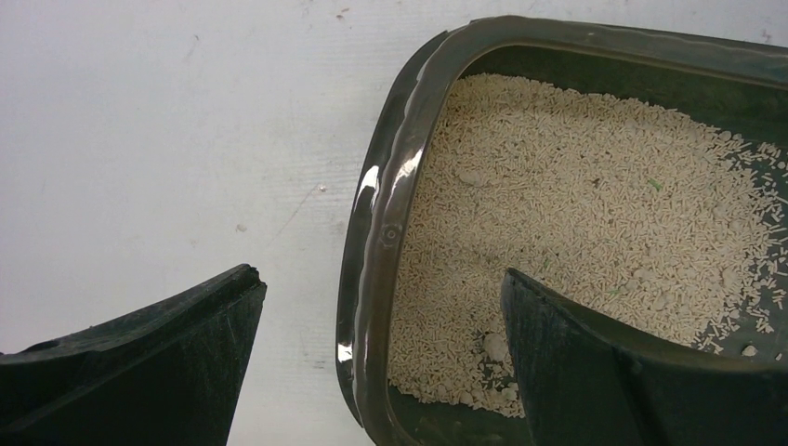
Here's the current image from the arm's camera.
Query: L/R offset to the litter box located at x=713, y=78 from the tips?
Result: It comes to 16.9 cm to the right.
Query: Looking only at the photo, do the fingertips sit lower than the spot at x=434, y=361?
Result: No.
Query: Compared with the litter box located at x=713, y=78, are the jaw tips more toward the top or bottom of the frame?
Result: The jaw tips are closer to the bottom edge than the litter box located at x=713, y=78.
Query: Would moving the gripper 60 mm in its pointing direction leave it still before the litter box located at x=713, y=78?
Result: Yes
